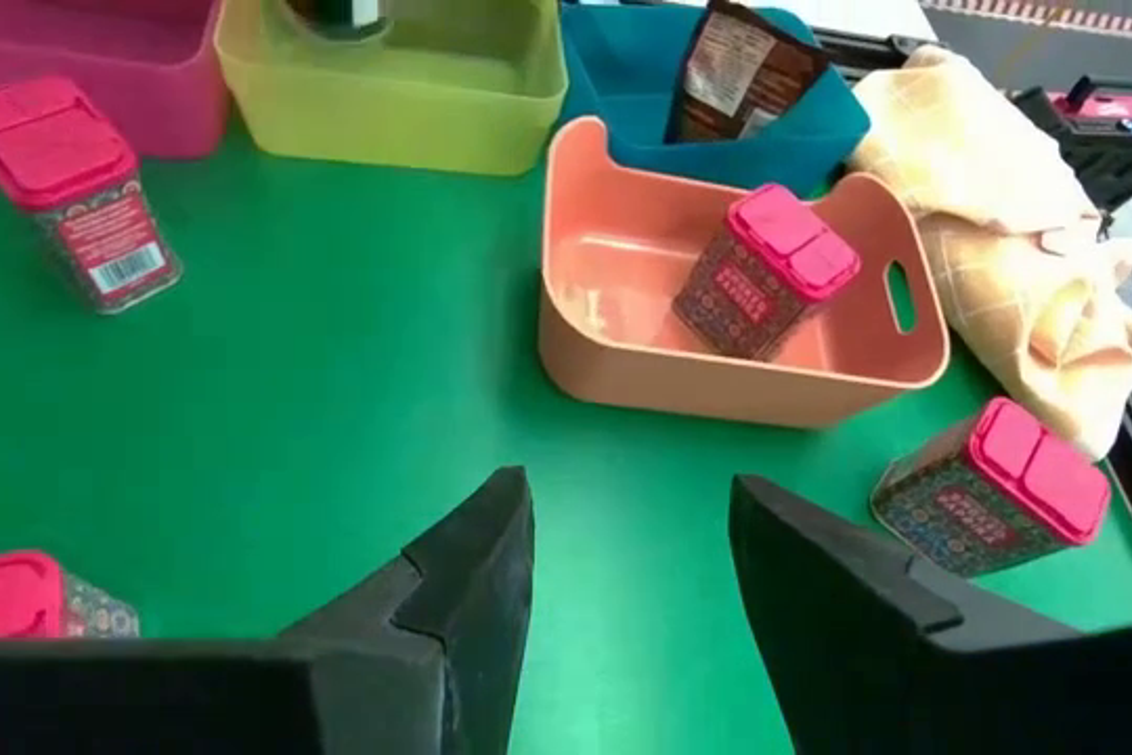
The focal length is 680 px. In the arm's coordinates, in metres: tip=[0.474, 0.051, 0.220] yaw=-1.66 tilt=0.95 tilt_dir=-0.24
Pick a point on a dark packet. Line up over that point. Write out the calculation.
Dark packet: at (743, 61)
Spot straight below the gripper: (496, 696)
Gap right in the picture ≈ 0.120 m
Gap up in the picture ≈ 0.345 m
Picture right, in the arm's axes = (cos(yaw), sin(yaw)) = (cos(-1.66), sin(-1.66)) = (-0.089, -0.996)
Picture up, in the arm's axes = (-sin(yaw), cos(yaw)) = (0.996, -0.089)
Move = gap right × picture right + gap up × picture up = 0.120 × (-0.089, -0.996) + 0.345 × (0.996, -0.089) = (0.333, -0.150) m
New position = tip + move = (0.474, 0.051) + (0.333, -0.150) = (0.807, -0.099) m
Length of the move = √(0.333² + (-0.150)²) = 0.365 m
Lined up before the move (within 0.02 m)? 0.365 ≥ 0.02, so no
